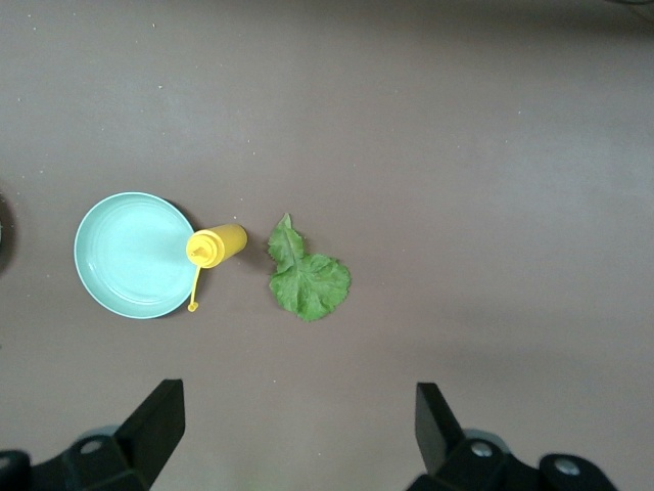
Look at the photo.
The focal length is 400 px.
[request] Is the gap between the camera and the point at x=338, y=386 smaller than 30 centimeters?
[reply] No
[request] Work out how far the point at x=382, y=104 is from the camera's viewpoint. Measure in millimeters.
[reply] 594 millimeters
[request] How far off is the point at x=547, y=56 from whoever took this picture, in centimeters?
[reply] 58.0 centimeters
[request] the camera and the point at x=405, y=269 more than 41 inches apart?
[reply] No
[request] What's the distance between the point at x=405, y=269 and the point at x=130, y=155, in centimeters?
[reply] 46.6 centimeters
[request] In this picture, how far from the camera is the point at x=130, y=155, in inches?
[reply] 24.2 inches
